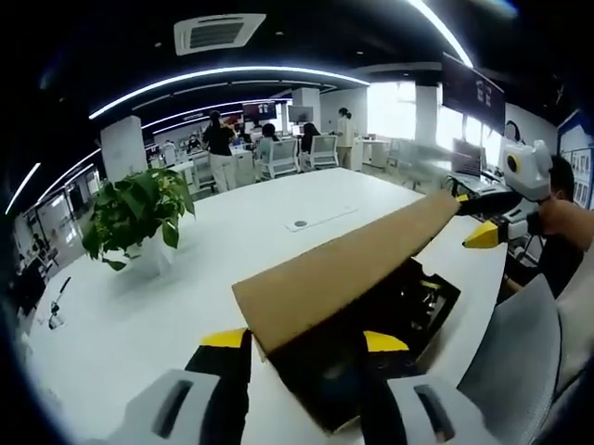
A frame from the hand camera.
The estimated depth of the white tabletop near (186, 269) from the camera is 0.463 m.
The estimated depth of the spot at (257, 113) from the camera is 2.640 m.
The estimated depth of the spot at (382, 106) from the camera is 3.878 m.
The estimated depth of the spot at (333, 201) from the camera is 0.786 m.
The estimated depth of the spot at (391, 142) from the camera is 3.812 m.
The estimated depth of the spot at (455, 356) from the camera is 0.225 m.
